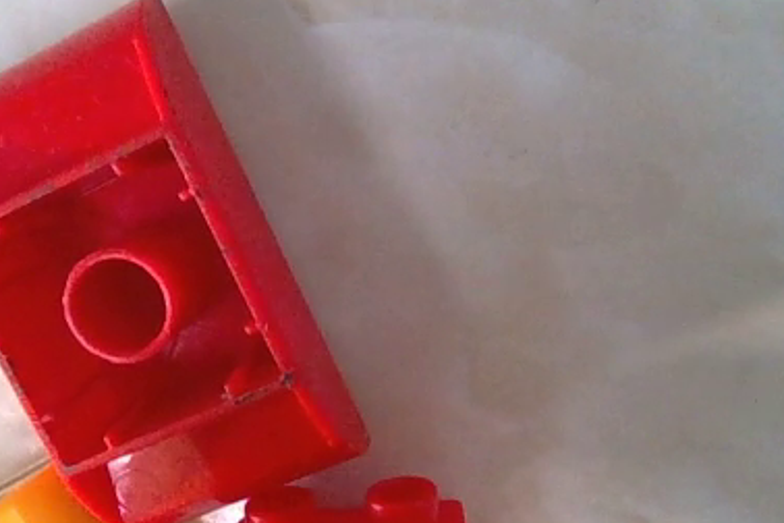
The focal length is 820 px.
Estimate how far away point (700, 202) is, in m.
0.10
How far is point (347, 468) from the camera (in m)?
0.12
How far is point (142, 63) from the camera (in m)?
0.09
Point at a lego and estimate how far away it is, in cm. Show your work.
Location: (96, 225)
Edge pixels: (21, 66), (229, 502)
Apparent size = sqrt((229 - 21)^2 + (502 - 66)^2) = 483 px
Real size: about 5.7 cm
Distance from the camera = focal length * real size / apparent size = 820 * 5.7 / 483 = 9.7 cm
